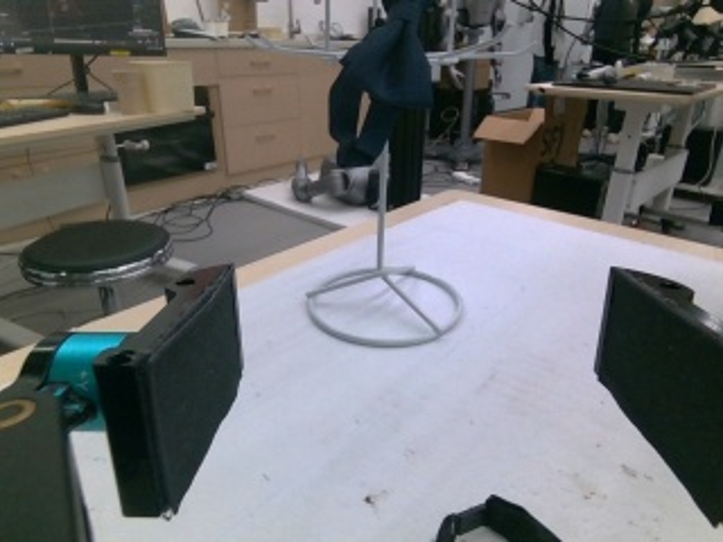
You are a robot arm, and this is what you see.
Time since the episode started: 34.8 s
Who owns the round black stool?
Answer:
I can't tell from the photo who owns the stool.
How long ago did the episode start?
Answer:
The episode started 34.8 s ago.
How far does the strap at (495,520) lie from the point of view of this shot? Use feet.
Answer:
I'd estimate 0.8 ft.
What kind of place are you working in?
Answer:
You seem to be in a lab or workshop with desks, drawers and equipment around.
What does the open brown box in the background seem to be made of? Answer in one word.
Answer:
Cardboard
